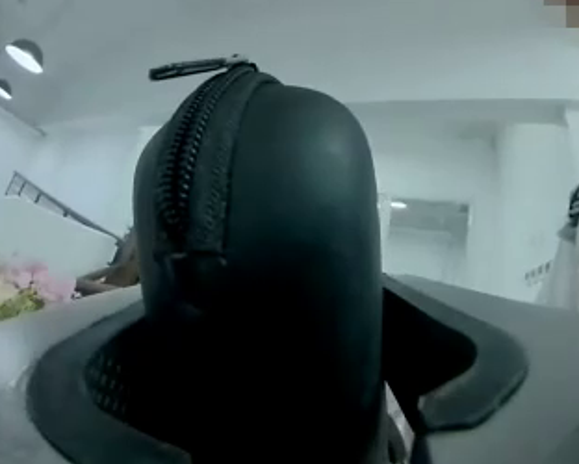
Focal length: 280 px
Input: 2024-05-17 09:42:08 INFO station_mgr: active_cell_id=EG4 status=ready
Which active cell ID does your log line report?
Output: EG4
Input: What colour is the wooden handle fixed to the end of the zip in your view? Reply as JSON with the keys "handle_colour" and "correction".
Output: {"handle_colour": null, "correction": "The zip has no wooden handle; it ends in a slim metal-looking pull tab."}
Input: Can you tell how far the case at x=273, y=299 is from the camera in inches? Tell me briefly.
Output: Somewhere near 3.0 inches.
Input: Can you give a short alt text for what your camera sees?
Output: Dark zipped case close up in a bright white room
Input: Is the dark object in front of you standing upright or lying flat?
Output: Standing upright
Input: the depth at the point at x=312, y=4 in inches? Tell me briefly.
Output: 68.6 inches, roughly.
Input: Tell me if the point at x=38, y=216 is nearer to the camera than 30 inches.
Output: no
